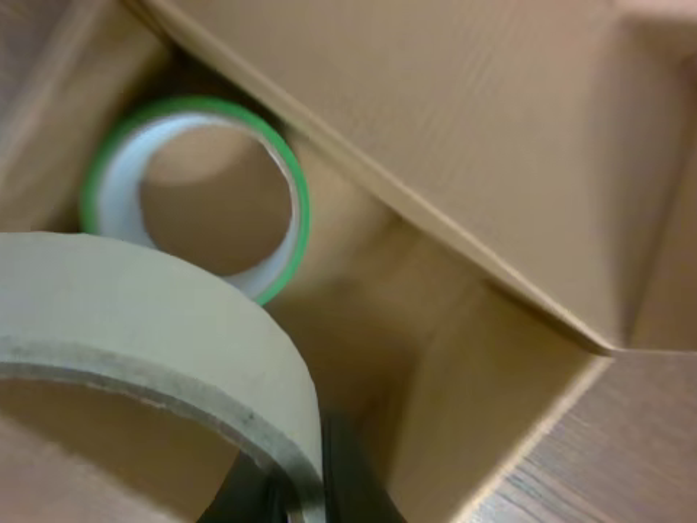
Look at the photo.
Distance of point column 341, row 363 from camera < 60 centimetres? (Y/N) Y
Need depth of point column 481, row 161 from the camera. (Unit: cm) ~15.8 centimetres
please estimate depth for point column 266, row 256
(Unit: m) ~0.241 metres
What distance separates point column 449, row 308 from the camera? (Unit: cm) ~26.3 centimetres
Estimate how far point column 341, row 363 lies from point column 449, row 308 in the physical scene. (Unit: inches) ~2.6 inches
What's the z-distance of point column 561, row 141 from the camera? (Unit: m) ~0.174 metres
